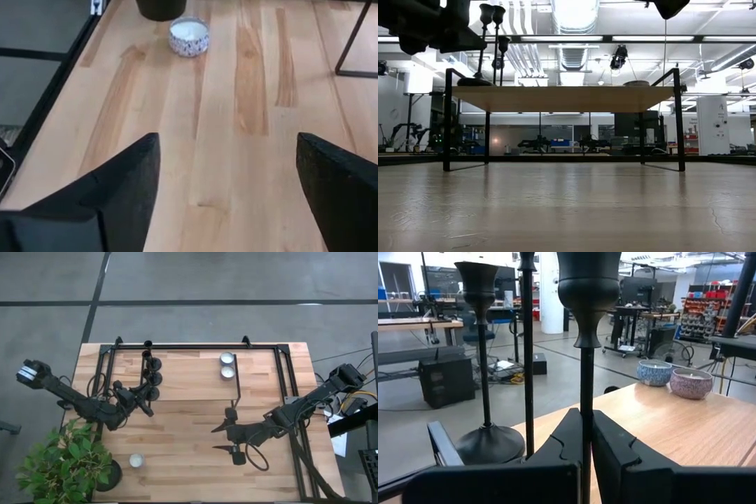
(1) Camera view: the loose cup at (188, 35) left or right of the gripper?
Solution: left
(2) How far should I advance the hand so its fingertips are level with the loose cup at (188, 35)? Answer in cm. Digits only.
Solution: 34.2
